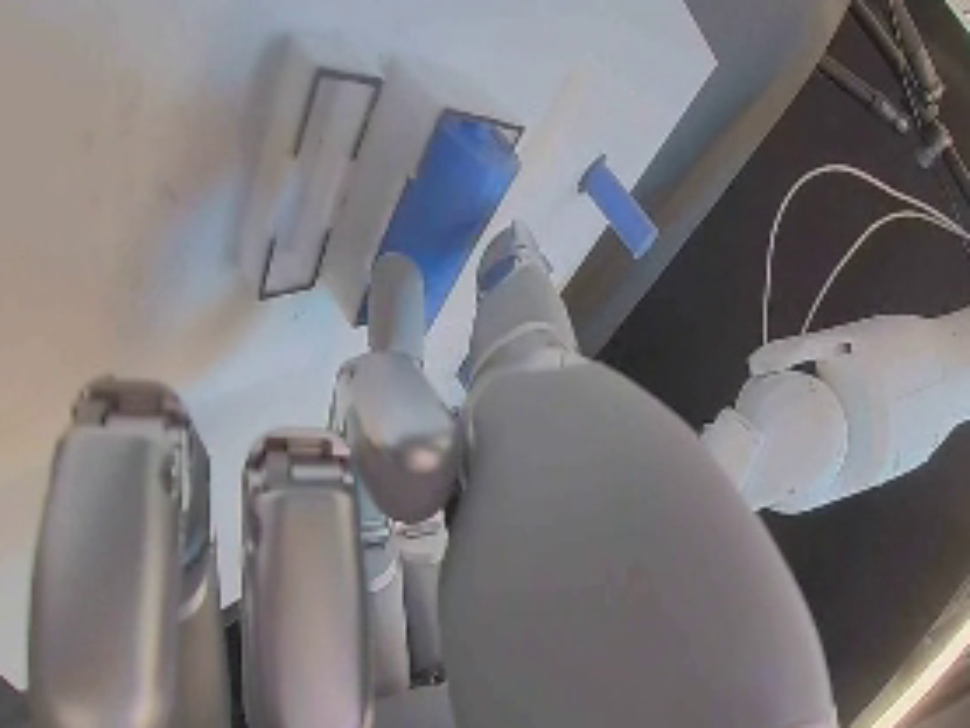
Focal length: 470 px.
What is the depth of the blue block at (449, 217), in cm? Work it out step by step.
True size: about 2.4 cm
Edge pixels: (404, 195), (482, 234)
Size in pixels = sqrt((482 - 404)^2 + (234 - 195)^2) = 87 px
Distance from the camera = focal length * true size / size in pixels = 470 * 2.4 / 87 = 13.0 cm
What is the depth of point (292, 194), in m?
0.104
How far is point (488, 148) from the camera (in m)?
0.122
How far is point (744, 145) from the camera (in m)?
0.503
